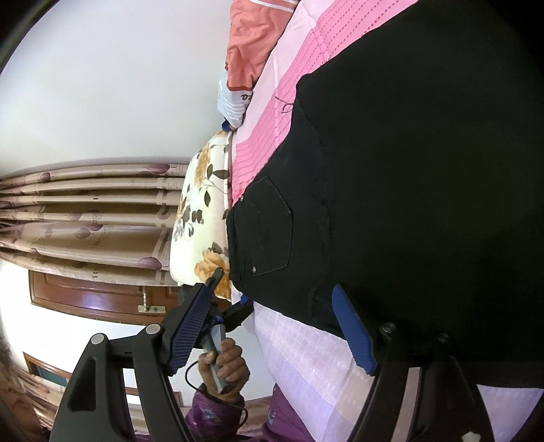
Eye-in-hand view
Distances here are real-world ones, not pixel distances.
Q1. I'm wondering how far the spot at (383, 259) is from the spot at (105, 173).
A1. ~139.2 cm

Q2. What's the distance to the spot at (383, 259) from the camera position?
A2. ~10.9 cm

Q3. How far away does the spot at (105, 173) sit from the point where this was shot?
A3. ~93.0 cm

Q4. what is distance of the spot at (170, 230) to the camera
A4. ~107.5 cm

